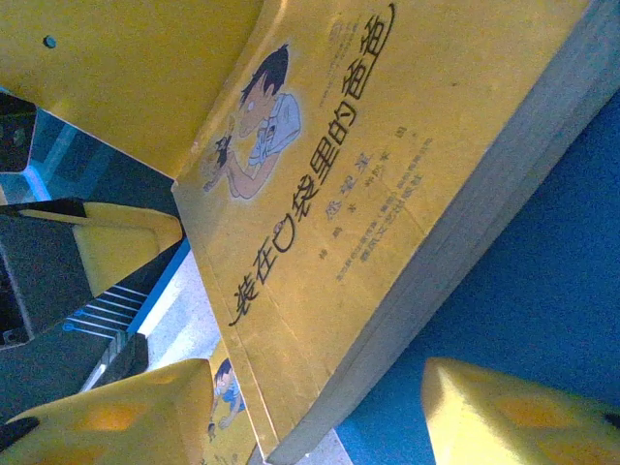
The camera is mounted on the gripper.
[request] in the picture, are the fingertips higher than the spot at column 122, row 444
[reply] yes
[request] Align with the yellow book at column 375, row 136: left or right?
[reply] right
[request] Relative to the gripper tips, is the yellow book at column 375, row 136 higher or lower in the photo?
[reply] higher
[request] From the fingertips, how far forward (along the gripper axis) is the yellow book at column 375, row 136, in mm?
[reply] 54
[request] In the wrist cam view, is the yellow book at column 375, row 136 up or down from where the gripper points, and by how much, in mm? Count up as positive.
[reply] 48
